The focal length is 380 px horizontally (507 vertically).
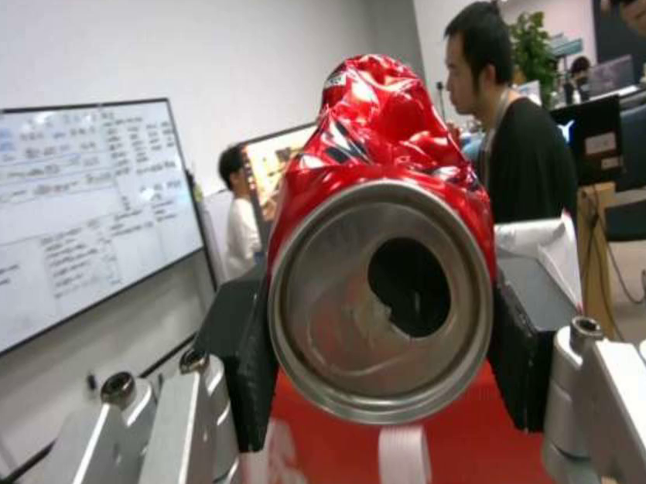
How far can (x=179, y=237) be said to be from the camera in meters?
2.881

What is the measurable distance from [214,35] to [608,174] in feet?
10.132

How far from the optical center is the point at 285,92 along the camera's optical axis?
4112 mm

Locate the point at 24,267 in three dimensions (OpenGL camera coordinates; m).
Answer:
(-1.550, -0.101, -2.015)

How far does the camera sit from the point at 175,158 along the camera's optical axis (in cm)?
287.2

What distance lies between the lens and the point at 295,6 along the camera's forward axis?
435.0 centimetres

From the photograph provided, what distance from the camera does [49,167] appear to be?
2.144 m

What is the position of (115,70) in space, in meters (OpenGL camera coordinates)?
(-1.412, 0.879, -2.612)

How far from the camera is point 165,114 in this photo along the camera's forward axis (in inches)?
110.94

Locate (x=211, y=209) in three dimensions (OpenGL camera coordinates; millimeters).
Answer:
(-890, 199, -3073)

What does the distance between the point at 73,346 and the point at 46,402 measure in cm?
26.1

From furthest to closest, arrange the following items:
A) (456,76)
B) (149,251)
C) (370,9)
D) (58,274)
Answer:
1. (370,9)
2. (149,251)
3. (58,274)
4. (456,76)

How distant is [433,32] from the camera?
17.109 ft

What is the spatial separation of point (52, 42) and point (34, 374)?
1.471 metres

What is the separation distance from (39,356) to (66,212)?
64.9 centimetres

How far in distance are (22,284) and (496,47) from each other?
235.6 centimetres

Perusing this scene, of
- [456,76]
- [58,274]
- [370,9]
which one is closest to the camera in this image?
[456,76]

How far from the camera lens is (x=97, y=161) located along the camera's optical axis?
2362mm

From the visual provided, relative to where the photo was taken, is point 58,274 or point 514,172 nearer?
point 514,172

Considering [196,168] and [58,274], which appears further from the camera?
[196,168]

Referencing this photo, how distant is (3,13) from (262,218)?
1904 millimetres

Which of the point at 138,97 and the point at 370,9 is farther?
the point at 370,9

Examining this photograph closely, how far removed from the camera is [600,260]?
135.8 cm
